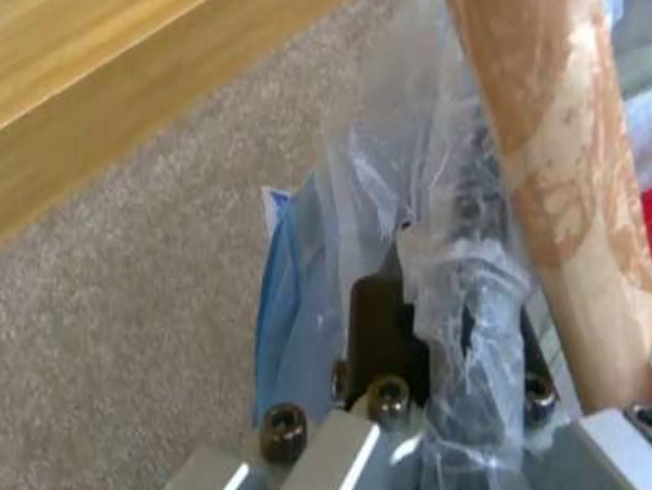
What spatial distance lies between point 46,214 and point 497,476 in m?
0.41

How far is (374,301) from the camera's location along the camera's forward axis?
0.12 meters

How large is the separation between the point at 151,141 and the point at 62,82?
4.06 inches

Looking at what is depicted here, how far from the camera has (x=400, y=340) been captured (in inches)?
4.26

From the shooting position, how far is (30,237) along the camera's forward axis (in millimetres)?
414

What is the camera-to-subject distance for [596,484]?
7.5 centimetres

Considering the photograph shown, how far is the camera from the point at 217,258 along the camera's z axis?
43.7 cm

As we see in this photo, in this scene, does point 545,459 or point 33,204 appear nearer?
point 545,459

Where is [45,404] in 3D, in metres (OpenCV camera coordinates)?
(-0.194, 0.083, 0.381)

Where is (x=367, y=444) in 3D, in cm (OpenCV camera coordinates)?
(0.7, 2.4, 8.4)

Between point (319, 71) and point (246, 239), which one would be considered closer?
point (246, 239)

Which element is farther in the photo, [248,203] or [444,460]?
[248,203]

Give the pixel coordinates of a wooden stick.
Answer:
(552, 148)

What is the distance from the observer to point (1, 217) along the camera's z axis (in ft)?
1.29

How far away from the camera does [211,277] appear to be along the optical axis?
1.415ft

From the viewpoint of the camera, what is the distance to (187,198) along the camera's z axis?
0.45m

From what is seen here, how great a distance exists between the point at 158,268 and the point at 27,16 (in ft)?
0.50

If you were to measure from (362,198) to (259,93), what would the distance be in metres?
0.36
